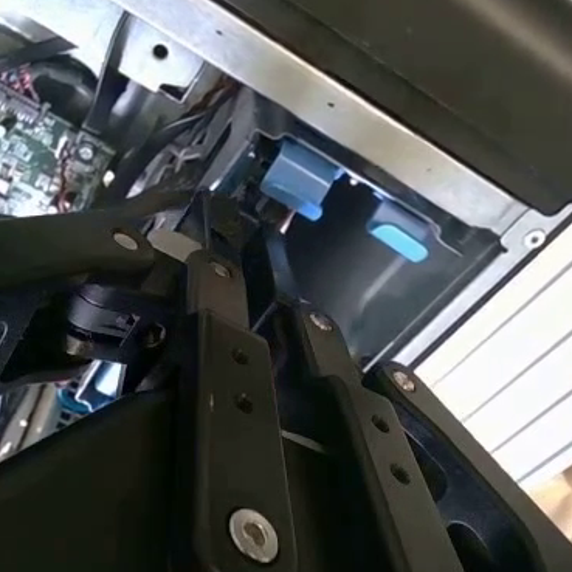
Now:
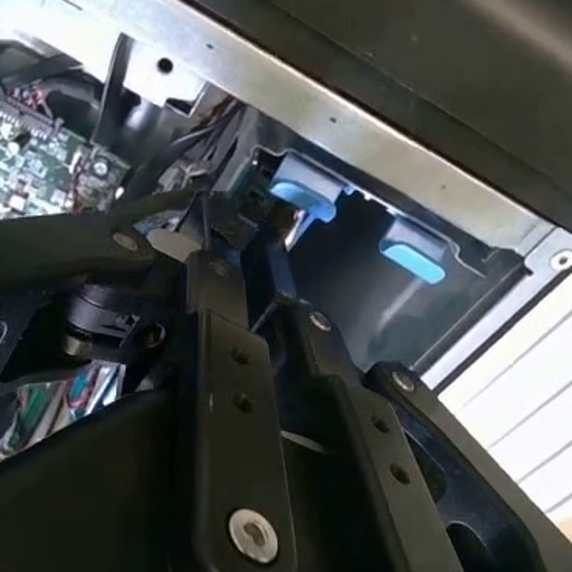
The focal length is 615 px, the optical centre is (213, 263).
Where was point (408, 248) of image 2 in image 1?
[394, 228]
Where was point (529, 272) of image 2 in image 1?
[504, 249]
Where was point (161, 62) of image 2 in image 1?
[156, 49]
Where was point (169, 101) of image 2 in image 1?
[163, 87]
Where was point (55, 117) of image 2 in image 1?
[41, 101]
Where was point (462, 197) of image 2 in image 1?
[446, 179]
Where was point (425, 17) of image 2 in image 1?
[418, 11]
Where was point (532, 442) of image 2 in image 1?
[494, 422]
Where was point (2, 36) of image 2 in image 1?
out of view
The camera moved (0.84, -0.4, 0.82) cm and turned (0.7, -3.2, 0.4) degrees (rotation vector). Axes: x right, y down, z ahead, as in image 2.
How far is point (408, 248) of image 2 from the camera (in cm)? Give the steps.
Match in image 1: (394, 228)
Lens distortion: small
With the camera's turn undone = (394, 228) rotated by (-0.7, 3.2, -0.4) degrees = (432, 234)
Parallax in x = 432 - 408 = 24 px
Pixels from centre = 432 - 213 = 219 px
Depth = (focal length * move right - pixels from centre * move ahead) / parallax = (615 * 0.84 - 219 * 0.82) / 24 = (516.6 - 179.58) / 24 = 337.02 / 24 = 14.0 cm
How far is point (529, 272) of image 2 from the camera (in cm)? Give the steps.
Match in image 1: (504, 249)
Lens distortion: small
With the camera's turn undone = (504, 249) rotated by (-0.7, 3.2, -0.4) degrees = (547, 254)
Parallax in x = 547 - 529 = 18 px
Pixels from centre = 547 - 213 = 334 px
Depth = (focal length * move right - pixels from centre * move ahead) / parallax = (615 * 0.84 - 334 * 0.82) / 18 = (516.6 - 273.88) / 18 = 242.72 / 18 = 13.5 cm
